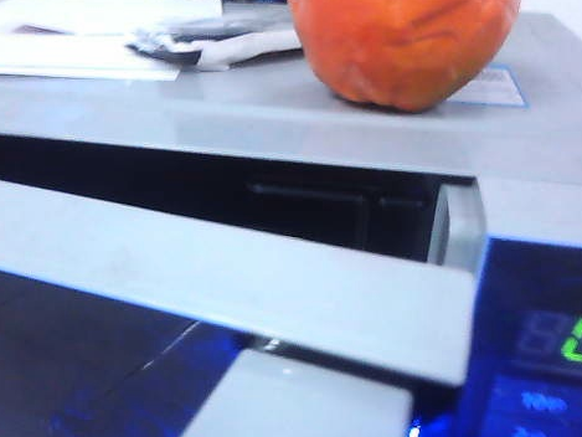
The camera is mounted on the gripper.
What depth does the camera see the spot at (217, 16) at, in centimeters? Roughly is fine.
35 centimeters

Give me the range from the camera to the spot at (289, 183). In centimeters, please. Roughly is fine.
18 centimeters

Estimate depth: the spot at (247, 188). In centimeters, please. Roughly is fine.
18 centimeters

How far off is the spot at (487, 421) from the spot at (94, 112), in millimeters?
164 millimeters

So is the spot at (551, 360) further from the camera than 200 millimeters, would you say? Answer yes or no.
no

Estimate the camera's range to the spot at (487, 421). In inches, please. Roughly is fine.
7 inches

